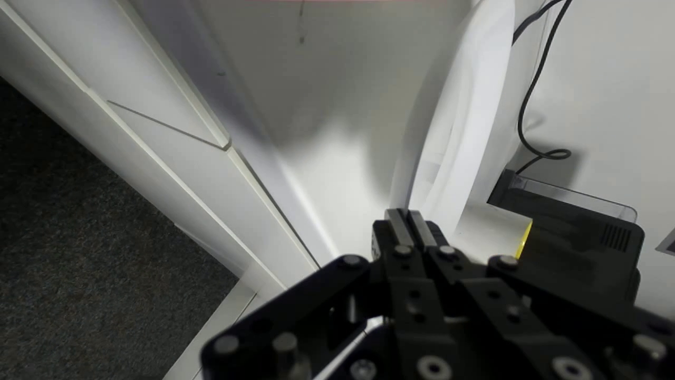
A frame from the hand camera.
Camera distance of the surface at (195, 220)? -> 66 cm
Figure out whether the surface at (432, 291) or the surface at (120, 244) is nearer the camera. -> the surface at (432, 291)
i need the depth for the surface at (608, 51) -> 58 cm
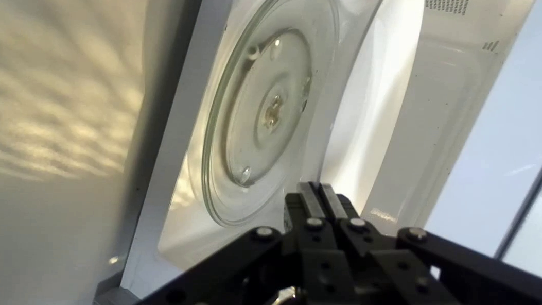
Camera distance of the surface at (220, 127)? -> 30 cm
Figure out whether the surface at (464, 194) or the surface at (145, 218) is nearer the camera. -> the surface at (464, 194)
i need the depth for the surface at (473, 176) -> 20 cm
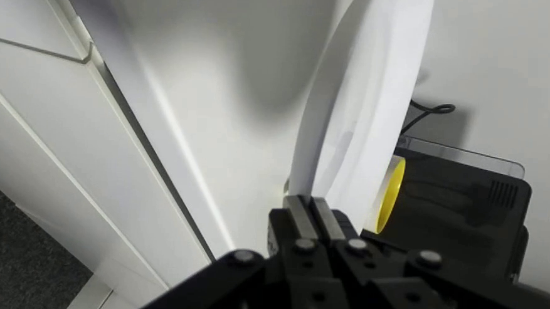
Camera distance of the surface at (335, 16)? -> 43 cm
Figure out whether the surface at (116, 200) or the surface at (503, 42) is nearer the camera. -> the surface at (116, 200)
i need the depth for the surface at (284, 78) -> 37 cm
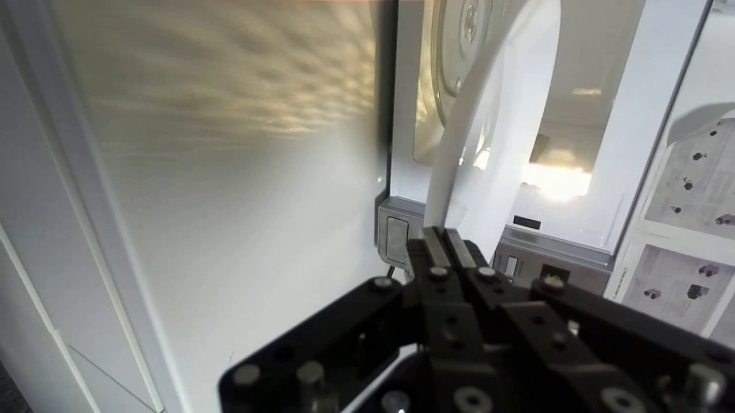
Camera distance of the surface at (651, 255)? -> 61 cm
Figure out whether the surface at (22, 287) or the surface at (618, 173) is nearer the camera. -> the surface at (618, 173)
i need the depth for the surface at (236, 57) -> 25 cm
